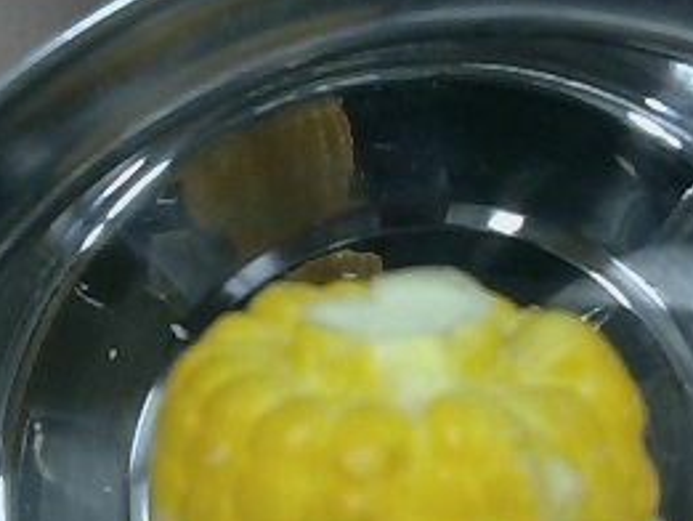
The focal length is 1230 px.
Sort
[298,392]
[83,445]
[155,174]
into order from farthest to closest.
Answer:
[83,445]
[155,174]
[298,392]

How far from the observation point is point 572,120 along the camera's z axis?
0.238 meters

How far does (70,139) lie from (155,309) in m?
0.082

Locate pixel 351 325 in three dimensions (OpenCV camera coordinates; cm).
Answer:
(0.0, 0.6, 11.3)

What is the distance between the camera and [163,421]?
11.6 centimetres

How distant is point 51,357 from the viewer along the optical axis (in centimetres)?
23.2

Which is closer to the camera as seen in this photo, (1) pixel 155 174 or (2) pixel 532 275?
(1) pixel 155 174

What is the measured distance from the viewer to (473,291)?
0.388 ft

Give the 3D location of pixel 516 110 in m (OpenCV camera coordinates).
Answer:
(0.033, -0.029, 0.239)

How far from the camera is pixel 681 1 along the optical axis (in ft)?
0.562

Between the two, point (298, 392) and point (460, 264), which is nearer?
point (298, 392)

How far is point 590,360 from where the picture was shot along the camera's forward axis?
0.111m

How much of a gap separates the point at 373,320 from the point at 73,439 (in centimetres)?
14.8

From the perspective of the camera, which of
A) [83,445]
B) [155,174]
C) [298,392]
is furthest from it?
[83,445]

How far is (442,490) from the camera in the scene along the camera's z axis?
0.102 meters

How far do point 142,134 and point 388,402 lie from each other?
3.25 inches

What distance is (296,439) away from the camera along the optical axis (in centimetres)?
10.4

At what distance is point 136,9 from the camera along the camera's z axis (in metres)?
0.158

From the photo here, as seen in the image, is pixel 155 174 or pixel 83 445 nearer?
pixel 155 174

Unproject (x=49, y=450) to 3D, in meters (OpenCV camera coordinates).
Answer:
(-0.060, 0.038, 0.244)

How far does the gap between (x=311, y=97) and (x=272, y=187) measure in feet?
0.118
